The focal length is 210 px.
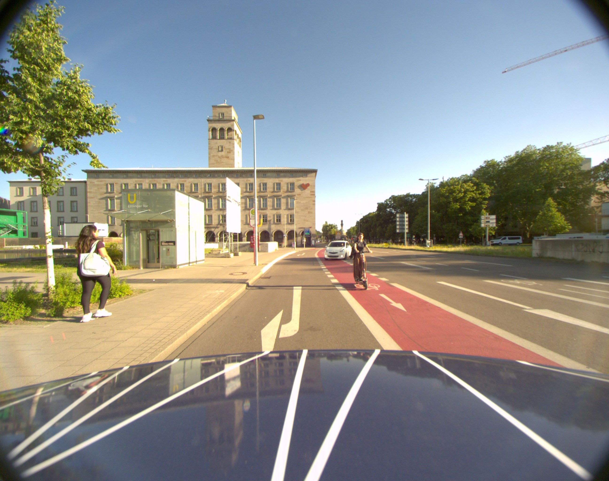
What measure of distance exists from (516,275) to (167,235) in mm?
16015

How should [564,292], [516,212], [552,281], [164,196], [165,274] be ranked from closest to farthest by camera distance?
[564,292] → [552,281] → [165,274] → [164,196] → [516,212]

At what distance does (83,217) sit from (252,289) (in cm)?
7828

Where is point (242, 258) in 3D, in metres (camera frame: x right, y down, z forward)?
(-5.55, 1.39, 18.70)

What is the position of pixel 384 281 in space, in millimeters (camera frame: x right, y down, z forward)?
(3020, 1498, 8192)

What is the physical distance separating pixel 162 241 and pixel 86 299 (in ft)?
27.1

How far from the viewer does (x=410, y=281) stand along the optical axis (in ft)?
26.6

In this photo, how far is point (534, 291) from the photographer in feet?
20.6

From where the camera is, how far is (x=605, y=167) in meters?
48.7

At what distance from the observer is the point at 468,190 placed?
2031 inches

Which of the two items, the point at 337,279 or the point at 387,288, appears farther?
the point at 337,279

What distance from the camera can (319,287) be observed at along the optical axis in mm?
7613

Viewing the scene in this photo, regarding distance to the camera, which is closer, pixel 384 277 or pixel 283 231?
pixel 384 277

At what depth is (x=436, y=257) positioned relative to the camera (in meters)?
16.6

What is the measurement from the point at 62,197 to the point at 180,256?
251 ft

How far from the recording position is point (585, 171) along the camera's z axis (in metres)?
52.7

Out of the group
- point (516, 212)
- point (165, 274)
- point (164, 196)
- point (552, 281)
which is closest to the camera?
point (552, 281)

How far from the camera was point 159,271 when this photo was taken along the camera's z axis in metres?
11.3

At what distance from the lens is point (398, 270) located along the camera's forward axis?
10.8m

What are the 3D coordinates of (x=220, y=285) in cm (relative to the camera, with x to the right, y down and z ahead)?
(-306, 152, 766)

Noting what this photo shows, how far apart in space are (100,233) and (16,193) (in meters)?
38.8

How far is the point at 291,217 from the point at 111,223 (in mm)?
46686
